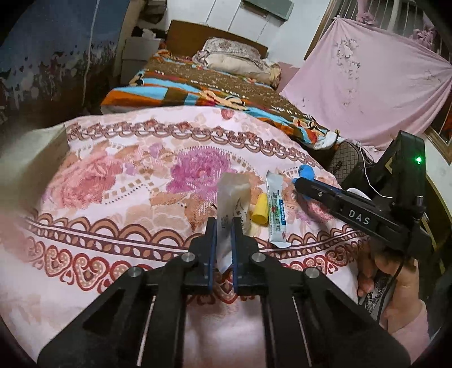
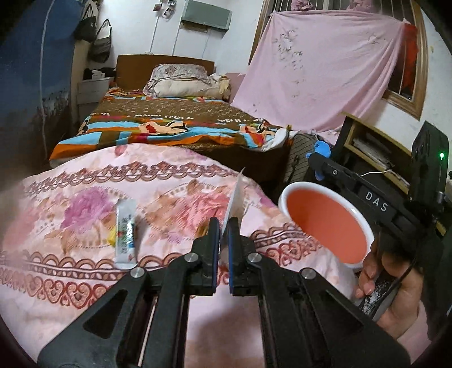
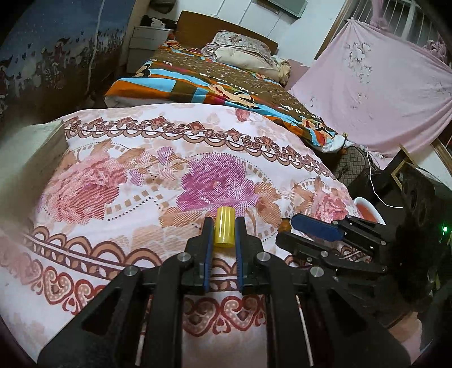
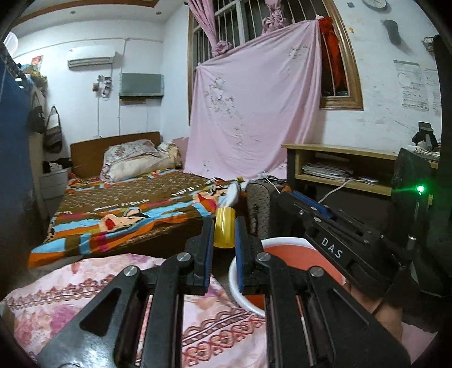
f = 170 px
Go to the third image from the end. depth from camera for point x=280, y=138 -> That's 85.9 cm.
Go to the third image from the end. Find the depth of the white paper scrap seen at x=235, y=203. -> It's 13.0 cm away.
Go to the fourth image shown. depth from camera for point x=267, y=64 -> Point x=267, y=64 sits about 105.6 cm away.
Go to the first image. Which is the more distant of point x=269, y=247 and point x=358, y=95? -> Point x=358, y=95 is further away.
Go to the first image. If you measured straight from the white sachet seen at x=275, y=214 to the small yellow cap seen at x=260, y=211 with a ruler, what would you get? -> Roughly 1.5 cm in a straight line.
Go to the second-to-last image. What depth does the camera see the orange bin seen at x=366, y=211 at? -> It's roughly 39.0 cm from the lens.
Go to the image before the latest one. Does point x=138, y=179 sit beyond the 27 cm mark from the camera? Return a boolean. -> False
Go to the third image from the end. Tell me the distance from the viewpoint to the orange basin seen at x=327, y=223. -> 43.7 cm or so.
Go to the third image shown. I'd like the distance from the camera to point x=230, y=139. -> 20.4 cm or so.
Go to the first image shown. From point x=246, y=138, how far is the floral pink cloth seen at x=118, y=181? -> ~17.9 cm
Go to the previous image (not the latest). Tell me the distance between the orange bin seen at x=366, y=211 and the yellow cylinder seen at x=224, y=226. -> 52.3 cm or so.
